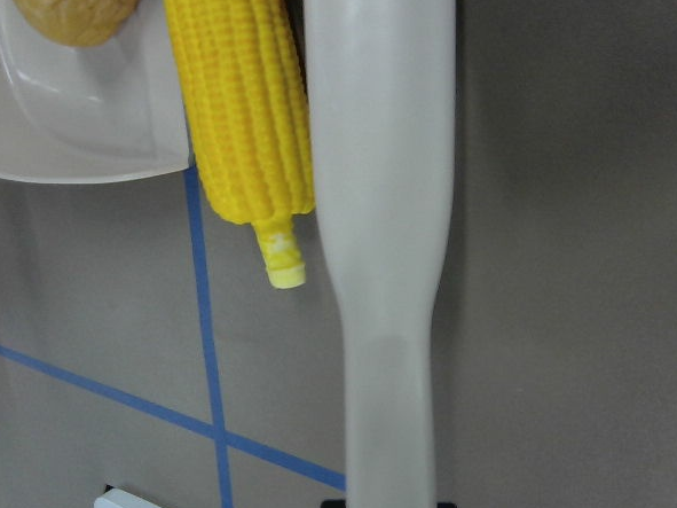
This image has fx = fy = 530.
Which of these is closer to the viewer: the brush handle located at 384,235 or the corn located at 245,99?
the brush handle

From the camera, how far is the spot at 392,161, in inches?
4.4 in

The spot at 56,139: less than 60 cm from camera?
yep

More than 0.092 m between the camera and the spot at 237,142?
yep

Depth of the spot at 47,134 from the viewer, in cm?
32.4 cm

